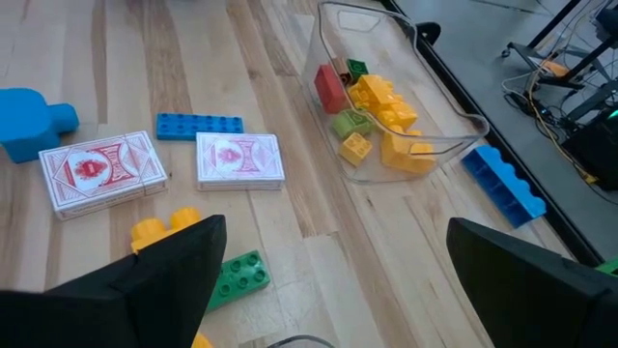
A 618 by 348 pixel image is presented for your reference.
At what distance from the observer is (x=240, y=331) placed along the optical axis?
0.27 meters

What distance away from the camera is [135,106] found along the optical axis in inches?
14.39

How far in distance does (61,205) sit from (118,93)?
0.16 m

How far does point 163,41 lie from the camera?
1.458 ft

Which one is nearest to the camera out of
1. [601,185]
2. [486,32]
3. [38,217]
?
[38,217]

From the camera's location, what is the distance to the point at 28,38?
0.37m

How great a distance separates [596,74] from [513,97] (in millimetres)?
1203

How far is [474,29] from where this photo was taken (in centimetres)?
336.5

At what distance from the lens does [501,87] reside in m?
2.78

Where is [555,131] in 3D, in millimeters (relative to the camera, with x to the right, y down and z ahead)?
(2071, -361, 2622)

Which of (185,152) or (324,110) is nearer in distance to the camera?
(185,152)

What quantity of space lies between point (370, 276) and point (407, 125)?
243mm

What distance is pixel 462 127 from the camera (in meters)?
0.56

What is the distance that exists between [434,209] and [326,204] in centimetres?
15.7

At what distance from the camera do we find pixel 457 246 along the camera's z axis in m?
0.10

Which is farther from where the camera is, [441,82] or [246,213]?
[441,82]

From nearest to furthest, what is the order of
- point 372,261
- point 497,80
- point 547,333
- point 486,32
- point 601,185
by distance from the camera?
point 547,333 < point 372,261 < point 601,185 < point 497,80 < point 486,32

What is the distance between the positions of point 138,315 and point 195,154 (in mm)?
312

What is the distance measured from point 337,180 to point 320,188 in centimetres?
2.9

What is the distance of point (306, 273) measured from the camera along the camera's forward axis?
1.039 ft

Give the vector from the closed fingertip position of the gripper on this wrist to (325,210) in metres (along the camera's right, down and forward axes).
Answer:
(0.008, 0.023, 0.258)

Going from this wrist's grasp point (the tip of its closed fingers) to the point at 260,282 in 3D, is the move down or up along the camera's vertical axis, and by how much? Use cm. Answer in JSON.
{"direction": "down", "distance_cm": 7.7}

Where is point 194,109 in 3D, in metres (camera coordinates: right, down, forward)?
(-0.143, -0.081, 0.391)

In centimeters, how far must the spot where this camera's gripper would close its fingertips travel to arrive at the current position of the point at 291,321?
21.2

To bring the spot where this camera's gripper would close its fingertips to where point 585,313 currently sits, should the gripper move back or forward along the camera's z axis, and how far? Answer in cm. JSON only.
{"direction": "back", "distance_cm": 4.9}

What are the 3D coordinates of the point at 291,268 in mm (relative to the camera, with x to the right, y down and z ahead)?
(-18, 93, 314)

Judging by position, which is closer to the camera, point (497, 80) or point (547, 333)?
point (547, 333)
